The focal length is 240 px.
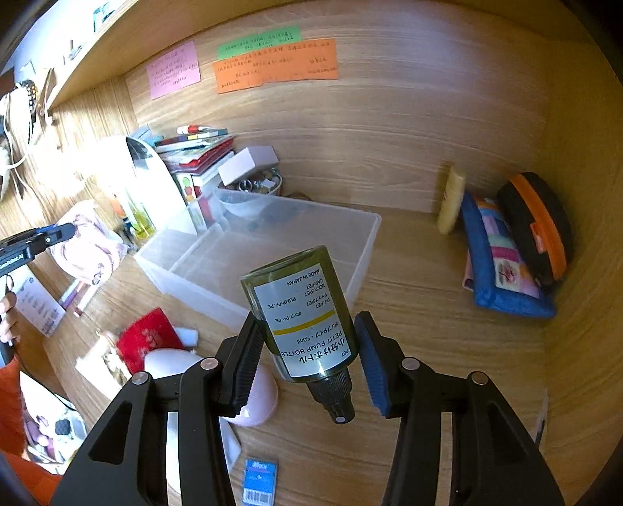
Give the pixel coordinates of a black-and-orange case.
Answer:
(541, 226)

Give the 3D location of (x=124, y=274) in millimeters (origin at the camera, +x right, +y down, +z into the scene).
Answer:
(-328, 27, 338)

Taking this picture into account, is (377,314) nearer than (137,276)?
Yes

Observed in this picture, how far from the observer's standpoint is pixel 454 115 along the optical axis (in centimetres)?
23.7

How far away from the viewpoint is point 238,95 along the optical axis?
315 millimetres

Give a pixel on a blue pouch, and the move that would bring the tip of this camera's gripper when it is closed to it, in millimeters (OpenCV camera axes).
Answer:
(502,273), offset (203, -22, 60)

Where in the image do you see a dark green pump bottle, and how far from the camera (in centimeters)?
(300, 311), 9.1 centimeters

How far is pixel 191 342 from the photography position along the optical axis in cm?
23.2

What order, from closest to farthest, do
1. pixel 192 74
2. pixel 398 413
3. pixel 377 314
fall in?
pixel 398 413, pixel 377 314, pixel 192 74

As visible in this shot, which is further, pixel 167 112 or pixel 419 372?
pixel 167 112

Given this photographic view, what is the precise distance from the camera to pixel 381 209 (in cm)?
38.1

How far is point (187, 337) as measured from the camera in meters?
0.234

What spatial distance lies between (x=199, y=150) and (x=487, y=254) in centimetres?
40.6

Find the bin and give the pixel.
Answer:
(362, 249)

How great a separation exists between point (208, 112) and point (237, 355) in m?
0.431

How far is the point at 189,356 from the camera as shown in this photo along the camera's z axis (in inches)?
7.75

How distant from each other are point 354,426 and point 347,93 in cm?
38.9

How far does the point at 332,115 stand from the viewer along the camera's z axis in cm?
30.3

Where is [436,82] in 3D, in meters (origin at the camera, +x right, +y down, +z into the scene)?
(0.168, -0.230, 0.215)

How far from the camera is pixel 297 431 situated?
17.1 centimetres

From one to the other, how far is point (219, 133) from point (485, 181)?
1.437ft
